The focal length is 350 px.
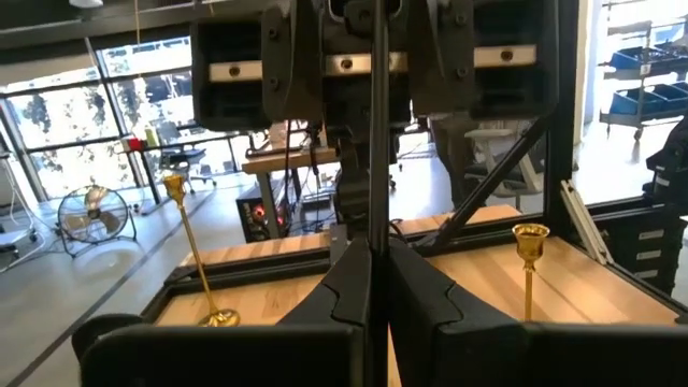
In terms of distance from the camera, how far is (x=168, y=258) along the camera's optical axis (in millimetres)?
2906

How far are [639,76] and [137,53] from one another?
5497 millimetres

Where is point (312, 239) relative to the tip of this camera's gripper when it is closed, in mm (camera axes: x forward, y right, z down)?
(701, -89, 79)

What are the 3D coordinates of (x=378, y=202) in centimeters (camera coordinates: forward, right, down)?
(10.4, 1.0, 0.2)

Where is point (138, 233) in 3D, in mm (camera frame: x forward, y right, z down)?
(3588, -2159, 385)

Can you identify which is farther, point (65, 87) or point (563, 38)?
point (65, 87)

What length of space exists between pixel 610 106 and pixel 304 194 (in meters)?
3.338

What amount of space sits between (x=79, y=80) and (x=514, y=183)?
4.710 metres

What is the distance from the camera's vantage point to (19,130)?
4.050 meters

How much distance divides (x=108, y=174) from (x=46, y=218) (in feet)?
2.515

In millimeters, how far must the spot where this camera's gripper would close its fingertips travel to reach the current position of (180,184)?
452

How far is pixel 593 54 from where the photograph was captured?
3.592 metres

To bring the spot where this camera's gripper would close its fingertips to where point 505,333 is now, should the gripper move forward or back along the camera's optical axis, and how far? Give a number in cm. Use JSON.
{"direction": "back", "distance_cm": 7.1}

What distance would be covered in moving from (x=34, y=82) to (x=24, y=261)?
210.0 centimetres

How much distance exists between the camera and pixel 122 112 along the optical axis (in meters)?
4.112

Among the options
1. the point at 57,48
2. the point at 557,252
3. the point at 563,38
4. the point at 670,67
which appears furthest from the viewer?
the point at 57,48

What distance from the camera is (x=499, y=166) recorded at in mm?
638

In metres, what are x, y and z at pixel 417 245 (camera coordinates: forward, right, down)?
(0.679, 0.139, 0.095)

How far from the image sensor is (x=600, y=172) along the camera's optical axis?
3057mm

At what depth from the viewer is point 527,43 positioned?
6.31 inches

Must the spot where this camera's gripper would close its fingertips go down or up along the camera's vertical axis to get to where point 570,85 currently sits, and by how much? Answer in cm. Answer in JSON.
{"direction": "up", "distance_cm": 20.8}

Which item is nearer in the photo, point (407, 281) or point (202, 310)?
point (407, 281)

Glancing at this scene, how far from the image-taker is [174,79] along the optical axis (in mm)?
4092

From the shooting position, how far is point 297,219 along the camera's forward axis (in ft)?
9.275

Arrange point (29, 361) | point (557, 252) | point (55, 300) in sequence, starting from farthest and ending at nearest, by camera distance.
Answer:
point (55, 300) → point (29, 361) → point (557, 252)

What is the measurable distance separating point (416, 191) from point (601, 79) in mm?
2364

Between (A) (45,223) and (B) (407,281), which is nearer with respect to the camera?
(B) (407,281)
